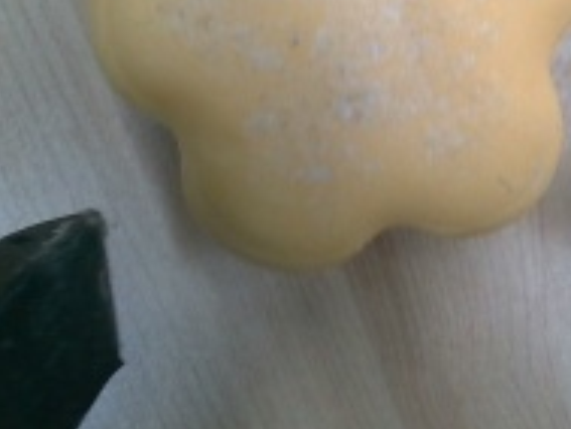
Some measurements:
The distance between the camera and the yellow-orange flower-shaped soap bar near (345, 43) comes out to 3.1 inches.
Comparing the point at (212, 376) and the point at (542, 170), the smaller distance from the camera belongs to the point at (542, 170).
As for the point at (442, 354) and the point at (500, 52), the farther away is the point at (442, 354).
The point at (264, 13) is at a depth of 3.1 inches.
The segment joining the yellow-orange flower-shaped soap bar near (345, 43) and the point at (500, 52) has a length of 0.8 inches.
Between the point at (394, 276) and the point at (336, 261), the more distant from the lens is the point at (394, 276).
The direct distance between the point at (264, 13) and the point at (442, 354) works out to 2.9 inches.
